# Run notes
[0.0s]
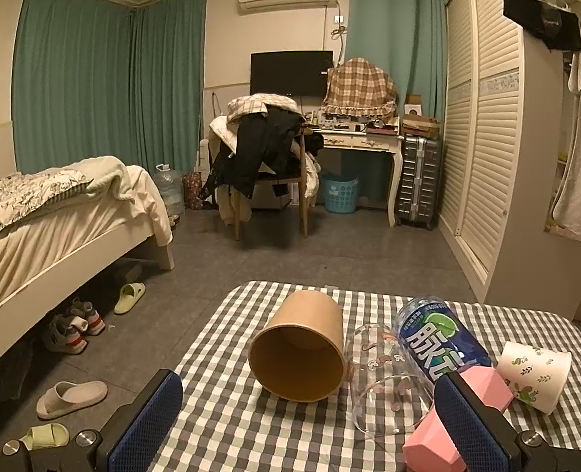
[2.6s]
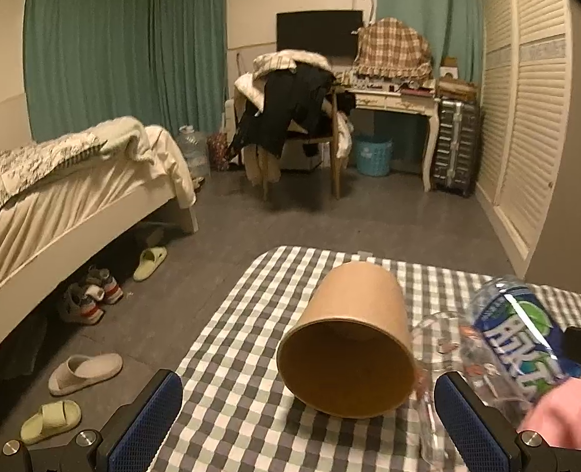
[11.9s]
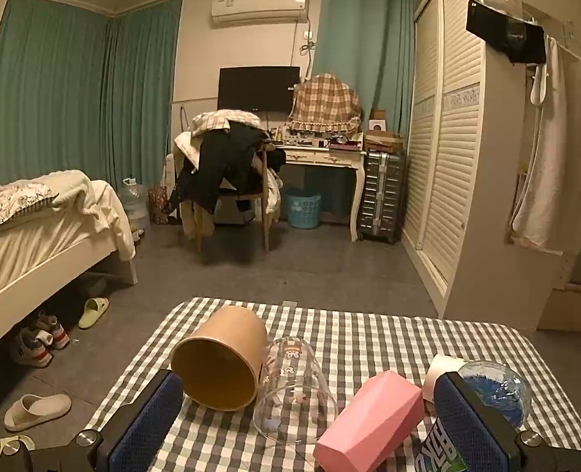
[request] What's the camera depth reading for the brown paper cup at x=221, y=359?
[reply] About 0.318 m.
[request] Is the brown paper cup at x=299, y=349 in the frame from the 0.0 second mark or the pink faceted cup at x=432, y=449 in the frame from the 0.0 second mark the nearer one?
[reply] The pink faceted cup.
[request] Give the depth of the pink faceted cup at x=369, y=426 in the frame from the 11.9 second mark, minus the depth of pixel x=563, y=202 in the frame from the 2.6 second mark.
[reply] -0.625 m.
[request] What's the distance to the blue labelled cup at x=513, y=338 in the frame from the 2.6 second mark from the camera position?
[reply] About 0.167 m.
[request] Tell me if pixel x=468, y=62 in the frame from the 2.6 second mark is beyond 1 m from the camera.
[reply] Yes.
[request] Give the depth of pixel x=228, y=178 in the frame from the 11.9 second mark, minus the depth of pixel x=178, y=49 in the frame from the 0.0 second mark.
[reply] -1.094 m.
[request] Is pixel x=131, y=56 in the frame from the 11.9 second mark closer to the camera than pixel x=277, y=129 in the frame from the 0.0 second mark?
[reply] No.
